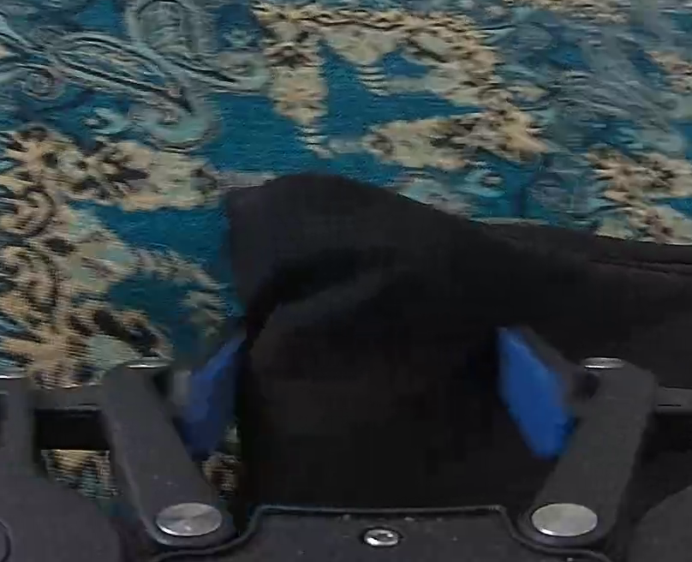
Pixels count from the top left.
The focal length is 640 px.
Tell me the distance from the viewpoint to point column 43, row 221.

17.1 cm

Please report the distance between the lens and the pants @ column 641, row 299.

17.5 cm

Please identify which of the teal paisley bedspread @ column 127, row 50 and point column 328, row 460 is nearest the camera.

point column 328, row 460

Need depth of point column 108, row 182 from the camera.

18.5 cm

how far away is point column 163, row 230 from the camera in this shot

18.1 cm

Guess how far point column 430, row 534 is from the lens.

6.4 cm

